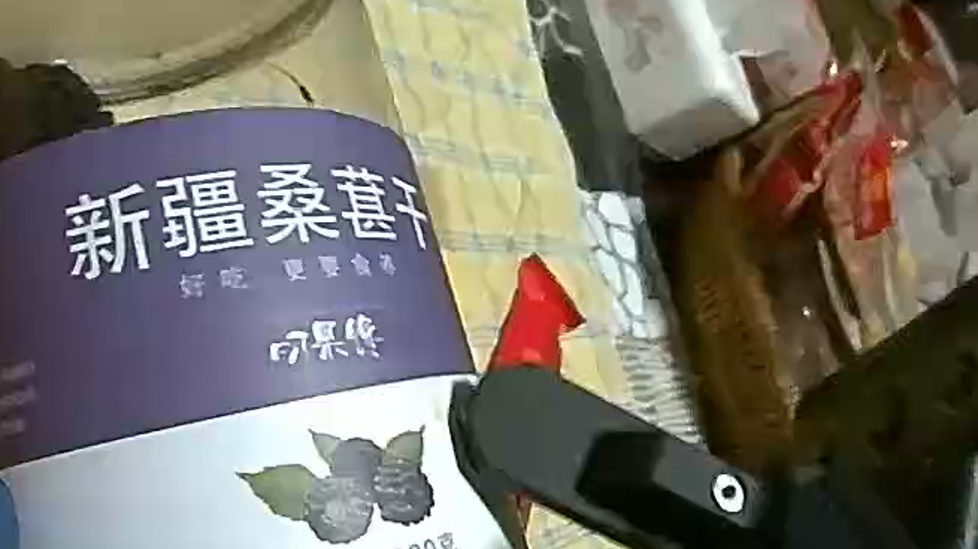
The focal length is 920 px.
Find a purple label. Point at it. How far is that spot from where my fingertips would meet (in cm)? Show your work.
Where the fingertips would meet: at (397, 450), depth ≈ 13.1 cm
Purple label: at (179, 269), depth ≈ 11.0 cm
Ahead = object depth - fingertip depth = 11.0 - 13.1 = -2.1 cm
Right of the fingertips ≈ -2.6 cm
Down from the fingertips ≈ -2.8 cm
Straight-line distance = √(ahead² + right² + down²) = √((-2.1)² + (-2.6)² + (-2.8)²) = 4.4 cm
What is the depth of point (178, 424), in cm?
10.5
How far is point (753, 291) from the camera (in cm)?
50.8
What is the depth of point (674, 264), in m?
0.582
